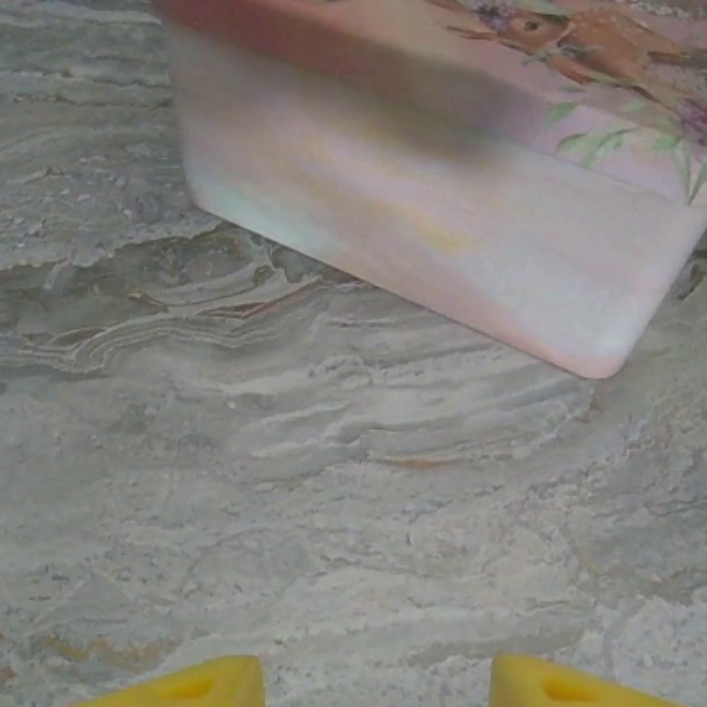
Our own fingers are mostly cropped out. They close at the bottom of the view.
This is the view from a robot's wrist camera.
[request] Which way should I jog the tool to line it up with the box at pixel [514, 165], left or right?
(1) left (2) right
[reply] 2
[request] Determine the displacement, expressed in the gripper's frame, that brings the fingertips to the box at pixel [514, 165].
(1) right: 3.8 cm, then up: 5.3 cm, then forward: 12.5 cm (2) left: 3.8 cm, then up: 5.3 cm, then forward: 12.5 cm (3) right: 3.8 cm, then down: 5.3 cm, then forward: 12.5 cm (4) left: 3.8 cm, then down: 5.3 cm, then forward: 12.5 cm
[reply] 1
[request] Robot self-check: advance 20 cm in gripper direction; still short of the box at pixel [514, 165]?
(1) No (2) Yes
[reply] 1
